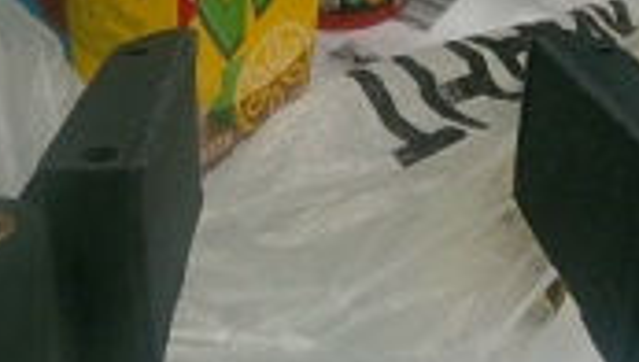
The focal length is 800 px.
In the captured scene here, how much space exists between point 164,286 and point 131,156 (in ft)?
0.054

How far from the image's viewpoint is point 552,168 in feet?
0.331

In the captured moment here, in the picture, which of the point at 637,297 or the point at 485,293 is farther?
the point at 485,293

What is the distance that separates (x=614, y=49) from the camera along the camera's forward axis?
3.97 inches

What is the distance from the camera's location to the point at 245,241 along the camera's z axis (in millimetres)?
137

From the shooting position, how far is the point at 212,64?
20.7cm

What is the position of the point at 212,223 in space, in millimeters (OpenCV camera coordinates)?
(-18, 7, 139)

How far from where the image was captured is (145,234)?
8.1cm

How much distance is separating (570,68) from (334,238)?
0.184 feet

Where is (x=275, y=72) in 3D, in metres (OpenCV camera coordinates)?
(-0.013, -0.032, 0.235)

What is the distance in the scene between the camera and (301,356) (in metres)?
0.131

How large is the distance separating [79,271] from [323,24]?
0.692 feet

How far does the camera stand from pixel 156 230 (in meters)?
0.085

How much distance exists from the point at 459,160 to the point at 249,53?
0.282 feet

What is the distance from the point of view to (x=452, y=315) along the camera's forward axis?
151 millimetres

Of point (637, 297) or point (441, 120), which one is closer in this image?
point (637, 297)

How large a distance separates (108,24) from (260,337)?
4.01 inches

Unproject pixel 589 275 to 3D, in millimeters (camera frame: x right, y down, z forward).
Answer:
(31, 11, 93)

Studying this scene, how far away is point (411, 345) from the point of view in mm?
144

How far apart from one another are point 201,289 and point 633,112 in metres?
0.075
